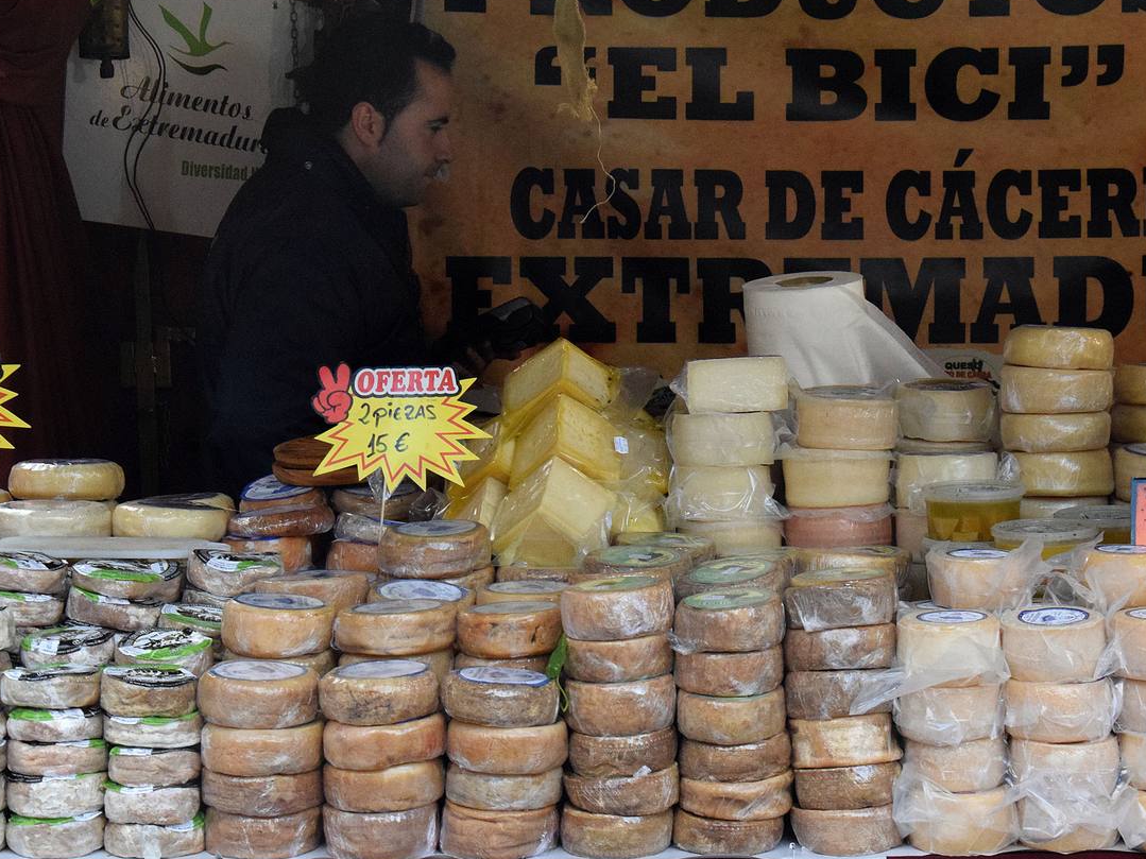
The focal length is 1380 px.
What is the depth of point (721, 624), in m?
2.523
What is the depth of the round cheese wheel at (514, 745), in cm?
245.9
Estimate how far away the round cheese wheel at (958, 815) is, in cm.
249.4
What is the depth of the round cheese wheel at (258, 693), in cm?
248.0
